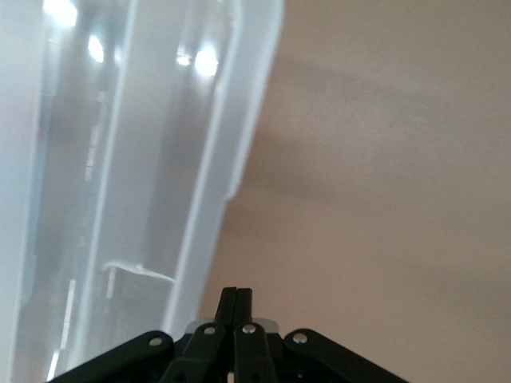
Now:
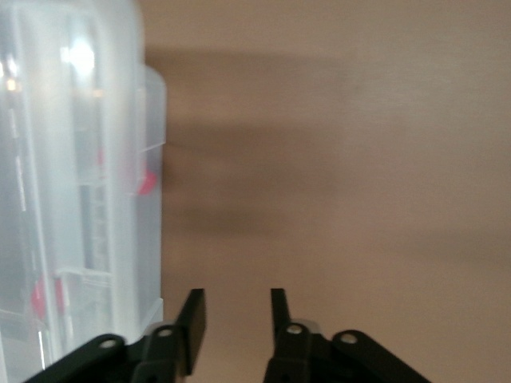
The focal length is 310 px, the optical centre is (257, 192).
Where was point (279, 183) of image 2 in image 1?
[158, 151]
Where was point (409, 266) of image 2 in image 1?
[272, 254]
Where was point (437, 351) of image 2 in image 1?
hidden
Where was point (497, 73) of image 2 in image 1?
[365, 78]
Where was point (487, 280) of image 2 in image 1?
[342, 278]
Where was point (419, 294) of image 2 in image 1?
[280, 283]
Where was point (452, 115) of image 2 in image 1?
[323, 111]
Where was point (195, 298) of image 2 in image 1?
on the gripper
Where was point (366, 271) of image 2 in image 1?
[232, 253]
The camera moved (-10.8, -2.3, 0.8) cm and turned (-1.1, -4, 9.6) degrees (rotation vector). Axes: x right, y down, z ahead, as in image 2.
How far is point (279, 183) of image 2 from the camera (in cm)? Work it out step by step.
Match in image 1: (158, 151)
Lens distortion: small
Corrected for the turn = (158, 151) rotated by (1.1, 4, -9.6) degrees = (175, 161)
Disparity in x = 175 - 279 = -104 px
Pixels from centre = 175 - 257 = -82 px
Depth = (focal length · move right - pixels from centre · move ahead) / disparity = (310 · (-10.8) - (-82) · 0.8) / (-104) = (-3348 - (-65.6)) / (-104) = -3282.4 / (-104) = 31.6 cm
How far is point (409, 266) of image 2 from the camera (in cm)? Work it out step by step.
Match in image 1: (272, 254)
Lens distortion: small
Corrected for the turn = (272, 254) rotated by (1.1, 4, -9.6) degrees = (303, 243)
Disparity in x = 303 - 409 = -106 px
Pixels from centre = 303 - 257 = 46 px
Depth = (focal length · move right - pixels from centre · move ahead) / disparity = (310 · (-10.8) - 46 · 0.8) / (-106) = (-3348 - 36.8) / (-106) = -3384.8 / (-106) = 31.9 cm
